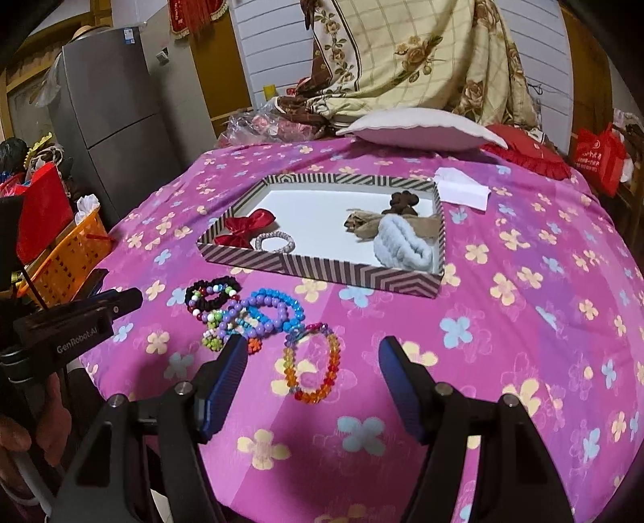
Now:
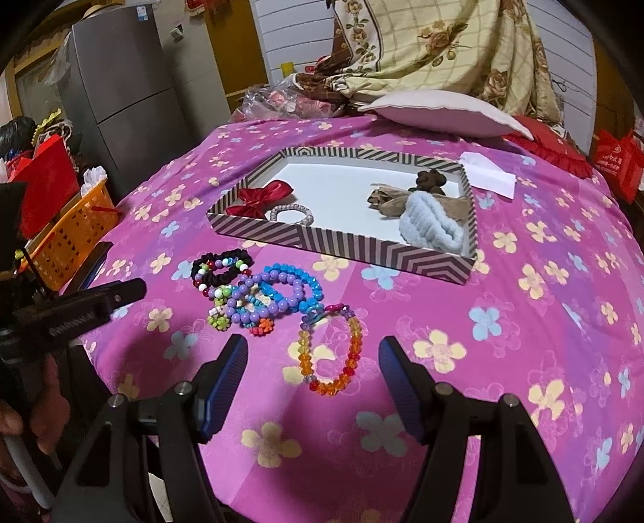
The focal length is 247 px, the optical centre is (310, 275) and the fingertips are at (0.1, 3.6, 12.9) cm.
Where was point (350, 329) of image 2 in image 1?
[329, 344]
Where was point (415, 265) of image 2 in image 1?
[387, 283]
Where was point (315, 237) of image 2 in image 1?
[295, 264]
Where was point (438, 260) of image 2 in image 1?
[408, 278]
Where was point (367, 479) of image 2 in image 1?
[350, 477]
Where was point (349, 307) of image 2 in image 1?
[327, 325]
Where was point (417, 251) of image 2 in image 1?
[388, 271]
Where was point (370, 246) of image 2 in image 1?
[345, 269]
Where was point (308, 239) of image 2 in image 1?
[290, 265]
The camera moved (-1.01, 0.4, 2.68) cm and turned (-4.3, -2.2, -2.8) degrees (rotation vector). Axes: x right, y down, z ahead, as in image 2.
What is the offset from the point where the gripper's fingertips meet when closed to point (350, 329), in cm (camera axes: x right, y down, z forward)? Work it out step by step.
Match in image 1: (329, 344)
Lens distortion: small
With the camera's turn undone = (329, 344) rotated by (4.3, 2.2, 2.8) degrees = (335, 326)
Parallax in x = 335 - 350 = -15 px
Pixels from centre = 335 - 310 = 25 px
Depth = (focal length * move right - pixels from centre * move ahead) / parallax = (247 * (-1.01) - 25 * 2.68) / (-15) = (-249.47 - 67) / (-15) = -316.47 / (-15) = 21.1 cm
Right of the camera = (x - centre x) * depth / focal length = (350 - 310) * 21.1 / 247 = 3.4 cm
Down from the camera = (y - centre y) * depth / focal length = (329 - 275) * 21.1 / 247 = 4.6 cm
From the fingertips = (right, down, depth) - fingertips = (3.4, 4.6, 21.1) - (0.1, 3.6, 12.9) = (3.3, 1.0, 8.2) cm
Between the fingers? no
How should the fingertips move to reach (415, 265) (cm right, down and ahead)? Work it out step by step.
Match in image 1: (387, 283)
Lens distortion: too large to triangulate
Depth by eye: about 22.2 cm
Right of the camera: about 10.1 cm
Down from the camera: about -0.9 cm
From the fingertips = (right, down, depth) - fingertips = (10.1, -0.9, 22.2) - (0.1, 3.6, 12.9) = (10.0, -4.5, 9.3) cm
Between the fingers? no
